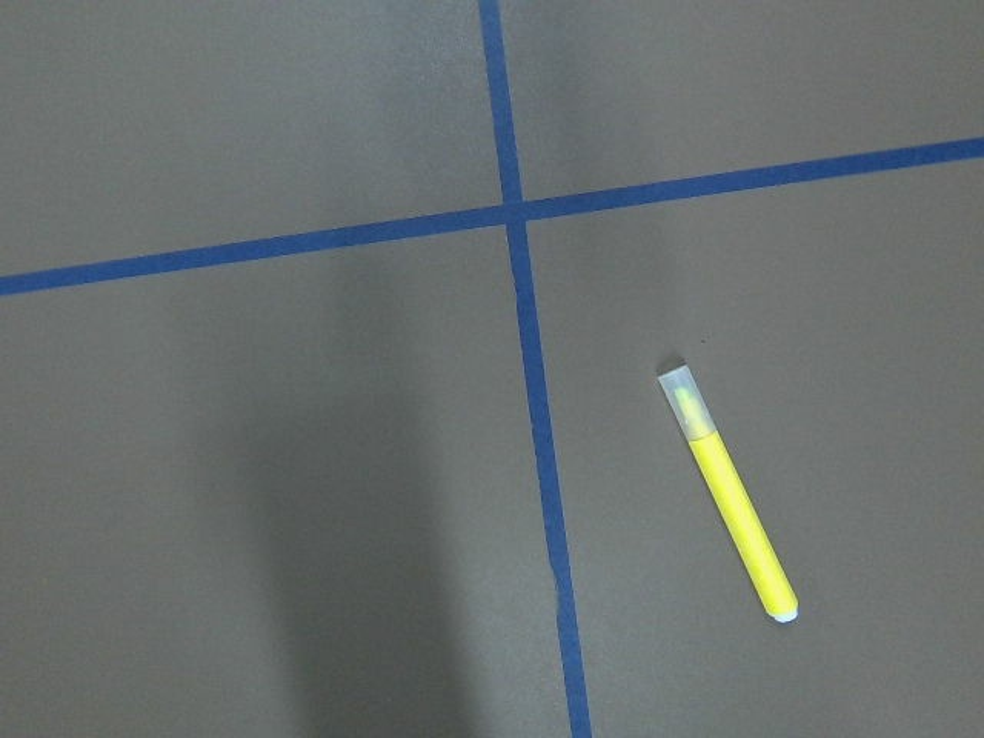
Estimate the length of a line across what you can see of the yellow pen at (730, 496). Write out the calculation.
Real span ≈ 13.8 cm
Edges: (672, 371), (789, 621)
Span in pixels = √((789 - 672)² + (621 - 371)²) = 276 px
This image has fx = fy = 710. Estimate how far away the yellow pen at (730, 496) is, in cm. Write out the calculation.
Distance from the camera = focal length × real span / span in pixels = 710 × 13.8 / 276 = 35.5 cm
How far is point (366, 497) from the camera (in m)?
0.358
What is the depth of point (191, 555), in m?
0.360
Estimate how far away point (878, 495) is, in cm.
35.4
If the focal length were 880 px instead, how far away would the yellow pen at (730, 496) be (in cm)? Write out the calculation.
Distance from the camera = focal length × real span / span in pixels = 880 × 13.8 / 276 = 44.0 cm
